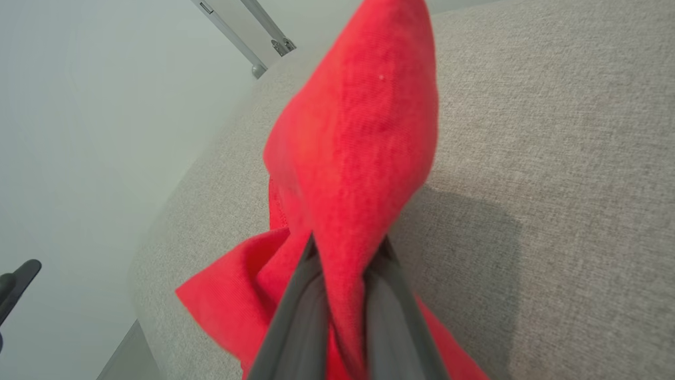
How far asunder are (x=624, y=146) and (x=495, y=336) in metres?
0.09

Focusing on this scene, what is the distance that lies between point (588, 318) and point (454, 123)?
11.2 centimetres

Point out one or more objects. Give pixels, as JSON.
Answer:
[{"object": "red cloth", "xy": [356, 130]}]

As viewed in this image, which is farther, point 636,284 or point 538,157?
point 538,157

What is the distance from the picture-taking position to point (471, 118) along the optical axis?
17.9cm

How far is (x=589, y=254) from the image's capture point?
0.393ft

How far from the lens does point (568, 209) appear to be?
130 mm

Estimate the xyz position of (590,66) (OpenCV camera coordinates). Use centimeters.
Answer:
(11.9, -5.8, 15.0)

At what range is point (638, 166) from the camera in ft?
0.40

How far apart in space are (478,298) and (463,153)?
7.3cm

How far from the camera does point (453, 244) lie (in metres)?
0.16

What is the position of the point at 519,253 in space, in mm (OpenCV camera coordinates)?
(75, 26, 136)

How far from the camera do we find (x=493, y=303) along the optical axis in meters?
0.13

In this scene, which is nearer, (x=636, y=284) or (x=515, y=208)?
(x=636, y=284)

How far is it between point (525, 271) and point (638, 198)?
0.157 ft

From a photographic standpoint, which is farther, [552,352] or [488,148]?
[488,148]

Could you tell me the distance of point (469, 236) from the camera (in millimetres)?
152

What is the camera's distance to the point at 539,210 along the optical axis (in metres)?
0.14
